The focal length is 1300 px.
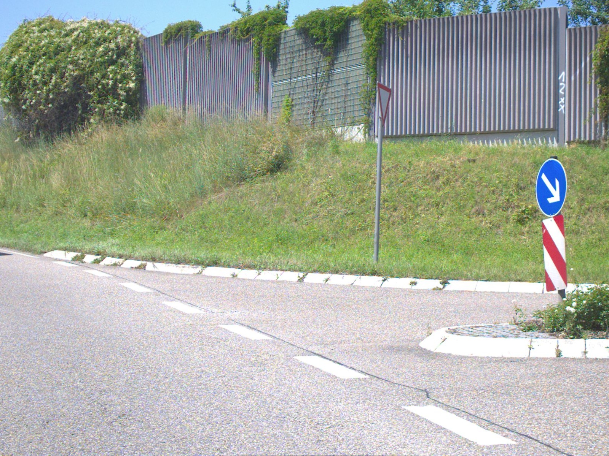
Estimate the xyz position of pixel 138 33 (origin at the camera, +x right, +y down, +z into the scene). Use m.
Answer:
(-5.63, -6.56, 44.30)

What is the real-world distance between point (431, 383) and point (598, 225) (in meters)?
16.0

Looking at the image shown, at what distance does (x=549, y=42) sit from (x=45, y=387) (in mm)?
22596

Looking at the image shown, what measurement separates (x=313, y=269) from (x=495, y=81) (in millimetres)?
11694

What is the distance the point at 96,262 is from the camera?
2458 cm

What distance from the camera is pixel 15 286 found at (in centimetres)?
1932

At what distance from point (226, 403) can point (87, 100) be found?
36104mm

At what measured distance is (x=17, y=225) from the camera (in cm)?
3662

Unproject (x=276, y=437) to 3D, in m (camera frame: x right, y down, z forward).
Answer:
(-0.18, 1.32, 8.28)

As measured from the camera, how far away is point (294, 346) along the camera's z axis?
12.8 metres

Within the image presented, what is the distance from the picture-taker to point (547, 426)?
858cm

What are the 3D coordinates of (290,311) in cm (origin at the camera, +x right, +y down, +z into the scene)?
(-17, 104, 1620)

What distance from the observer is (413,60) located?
3253 cm

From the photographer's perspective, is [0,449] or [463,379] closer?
[0,449]

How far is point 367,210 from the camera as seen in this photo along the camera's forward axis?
91.5ft

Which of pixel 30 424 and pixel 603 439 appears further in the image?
pixel 30 424

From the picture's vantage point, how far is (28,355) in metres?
12.2

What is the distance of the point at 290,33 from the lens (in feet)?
121

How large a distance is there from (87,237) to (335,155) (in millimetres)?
6620

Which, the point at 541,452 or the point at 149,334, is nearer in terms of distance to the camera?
the point at 541,452

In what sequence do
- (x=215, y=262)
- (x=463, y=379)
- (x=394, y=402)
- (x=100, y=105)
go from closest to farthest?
(x=394, y=402)
(x=463, y=379)
(x=215, y=262)
(x=100, y=105)

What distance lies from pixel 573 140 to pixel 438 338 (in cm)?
1806

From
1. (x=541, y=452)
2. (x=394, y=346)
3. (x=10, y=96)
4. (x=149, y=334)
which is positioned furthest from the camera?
(x=10, y=96)
